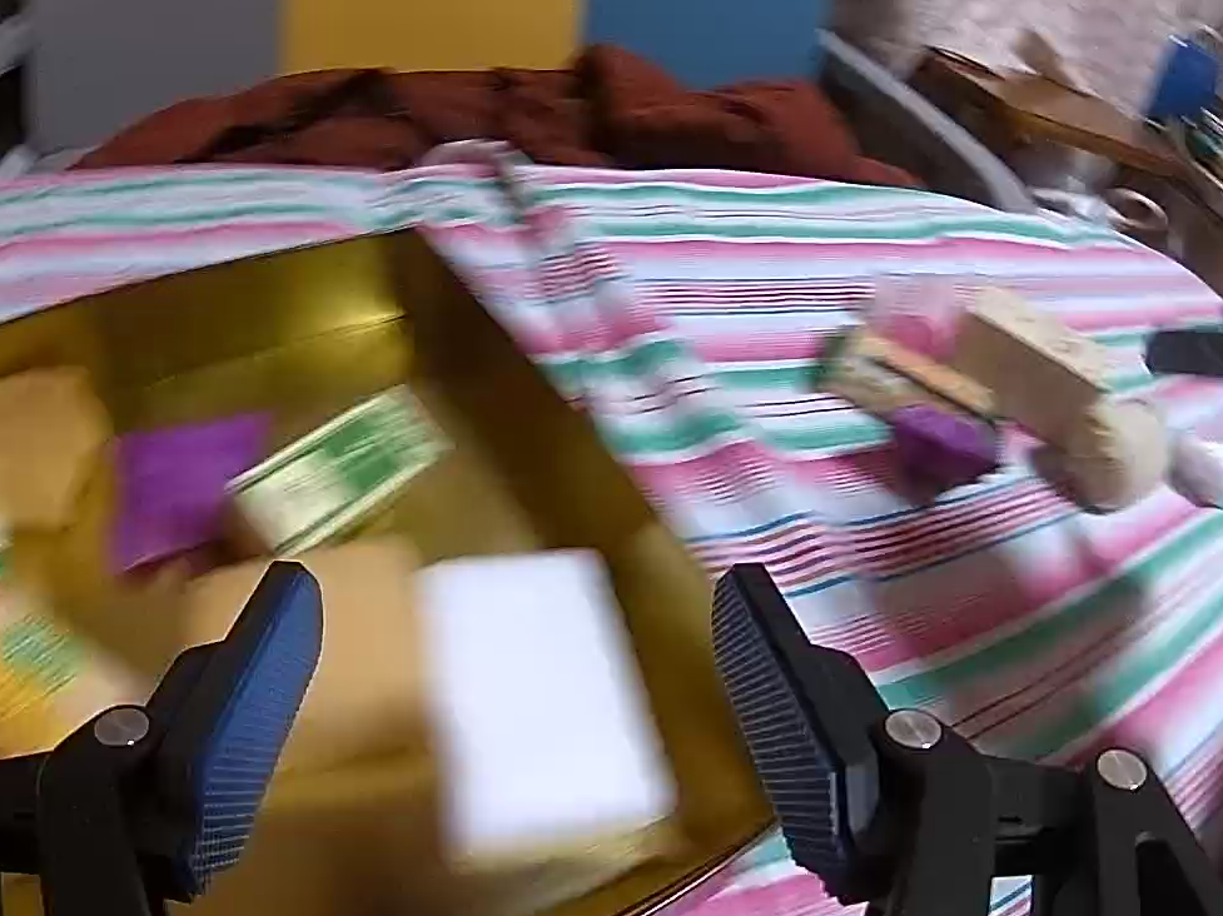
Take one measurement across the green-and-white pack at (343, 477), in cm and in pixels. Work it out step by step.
Physical span ~ 3.4 cm
Edges: (314, 431), (370, 519)
Apparent span = sqrt((370 - 314)**2 + (519 - 431)**2) = 104 px
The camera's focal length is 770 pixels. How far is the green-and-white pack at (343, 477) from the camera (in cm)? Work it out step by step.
Depth = focal length * physical span / apparent span = 770 * 3.4 / 104 = 25.2 cm
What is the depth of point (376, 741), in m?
0.20
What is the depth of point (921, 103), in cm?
86.4
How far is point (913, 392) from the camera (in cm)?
35.5
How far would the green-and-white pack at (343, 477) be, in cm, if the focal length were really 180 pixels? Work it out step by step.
Depth = focal length * physical span / apparent span = 180 * 3.4 / 104 = 5.9 cm
